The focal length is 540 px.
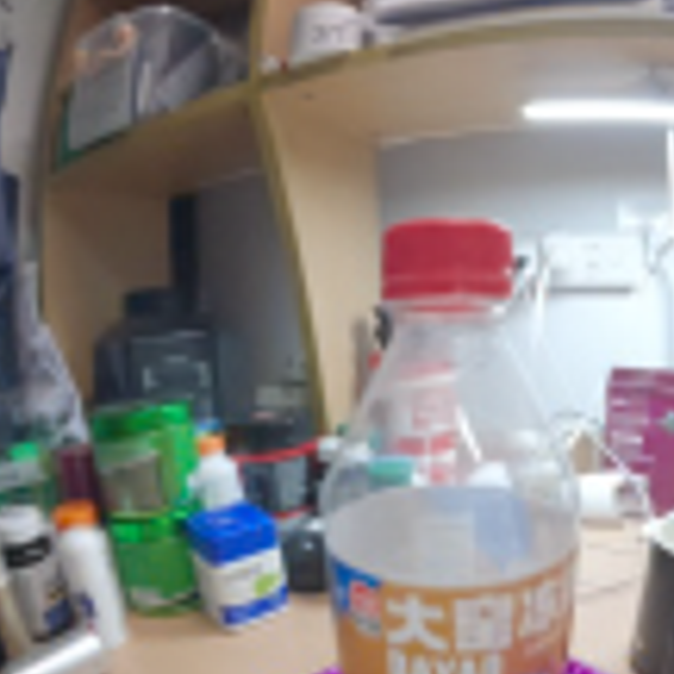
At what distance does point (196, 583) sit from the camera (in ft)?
1.389

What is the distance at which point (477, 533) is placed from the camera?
0.083m

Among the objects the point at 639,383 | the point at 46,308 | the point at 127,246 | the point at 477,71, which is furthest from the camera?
the point at 127,246

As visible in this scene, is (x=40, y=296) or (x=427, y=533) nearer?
(x=427, y=533)

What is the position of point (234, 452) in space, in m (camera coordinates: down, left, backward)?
(0.113, 0.108, -0.545)

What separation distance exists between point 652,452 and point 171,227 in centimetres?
83.1

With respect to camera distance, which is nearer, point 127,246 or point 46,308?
point 46,308

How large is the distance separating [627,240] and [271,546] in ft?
1.992

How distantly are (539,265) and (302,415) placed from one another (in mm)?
358

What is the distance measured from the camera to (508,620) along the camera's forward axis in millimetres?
83

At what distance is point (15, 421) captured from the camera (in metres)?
0.546

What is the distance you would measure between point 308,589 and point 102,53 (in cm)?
64.7

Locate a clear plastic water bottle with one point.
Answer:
[452,552]

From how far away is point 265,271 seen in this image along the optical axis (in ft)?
3.081

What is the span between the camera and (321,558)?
43.5 centimetres

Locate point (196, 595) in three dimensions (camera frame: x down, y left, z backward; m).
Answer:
(0.216, 0.132, -0.429)

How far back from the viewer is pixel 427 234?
96 mm

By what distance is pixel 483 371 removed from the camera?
0.314 feet
